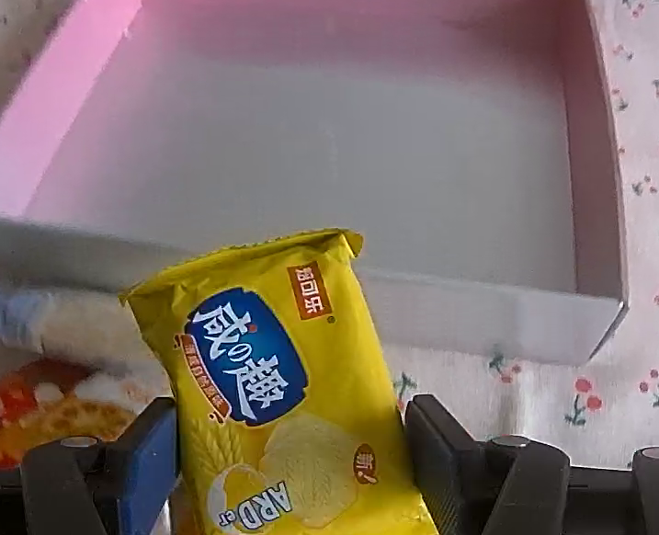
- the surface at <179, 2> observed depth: 0.366m
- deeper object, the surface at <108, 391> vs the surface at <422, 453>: the surface at <108, 391>
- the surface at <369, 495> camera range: 0.125m
